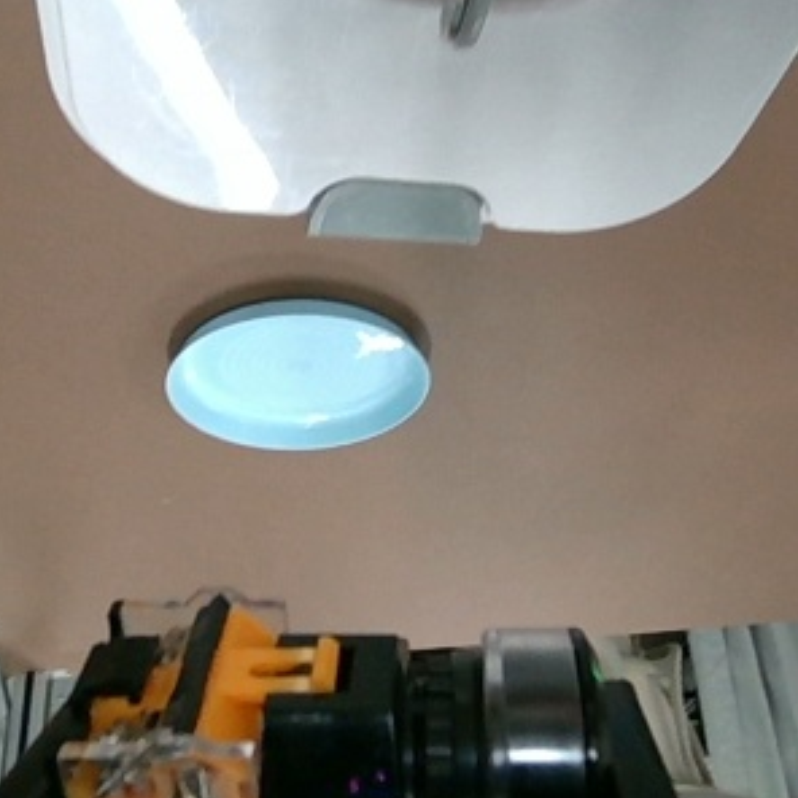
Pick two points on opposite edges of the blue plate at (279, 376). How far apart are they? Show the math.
Real size ≈ 18.3 cm
Edges: (168, 374), (430, 374)
Apparent size = 430 - 168 = 262 px
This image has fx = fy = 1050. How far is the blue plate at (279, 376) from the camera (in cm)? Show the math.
Depth = focal length * real size / apparent size = 1050 * 18.3 / 262 = 73.3 cm
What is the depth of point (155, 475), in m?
0.88
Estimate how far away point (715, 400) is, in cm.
84.5
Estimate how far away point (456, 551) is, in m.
1.08
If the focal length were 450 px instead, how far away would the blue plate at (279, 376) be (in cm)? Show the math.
Depth = focal length * real size / apparent size = 450 * 18.3 / 262 = 31.4 cm
